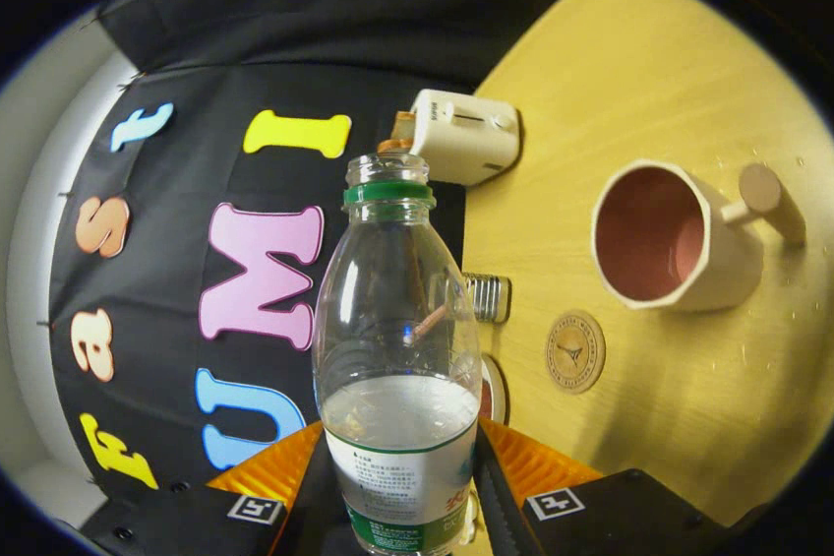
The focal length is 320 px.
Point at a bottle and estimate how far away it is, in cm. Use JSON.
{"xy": [395, 355], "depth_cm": 10.0}
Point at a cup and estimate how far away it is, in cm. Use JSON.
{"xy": [662, 220], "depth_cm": 14.3}
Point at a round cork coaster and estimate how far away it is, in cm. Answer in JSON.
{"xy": [575, 339], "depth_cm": 30.9}
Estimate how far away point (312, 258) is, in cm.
68.7
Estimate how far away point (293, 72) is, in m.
0.736
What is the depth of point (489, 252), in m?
0.572
